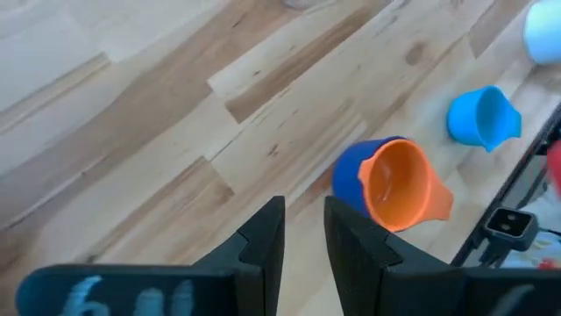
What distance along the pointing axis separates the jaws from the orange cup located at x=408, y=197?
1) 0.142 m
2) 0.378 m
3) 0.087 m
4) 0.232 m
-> 1
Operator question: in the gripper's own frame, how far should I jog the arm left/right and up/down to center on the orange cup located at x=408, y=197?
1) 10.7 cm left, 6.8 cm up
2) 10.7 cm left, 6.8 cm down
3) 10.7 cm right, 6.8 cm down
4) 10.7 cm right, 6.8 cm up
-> 3
